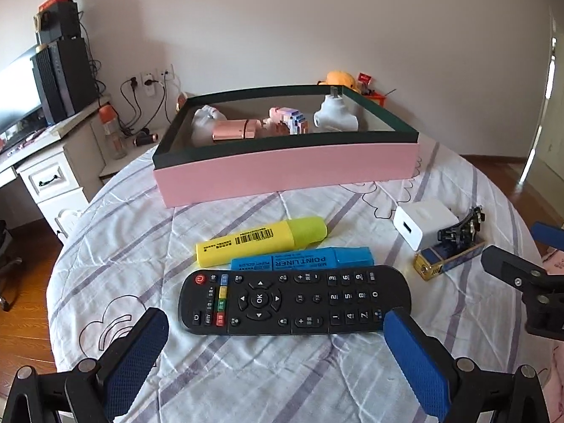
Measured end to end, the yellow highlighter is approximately 102 mm.
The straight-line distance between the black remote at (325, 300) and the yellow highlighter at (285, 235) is 61 mm.
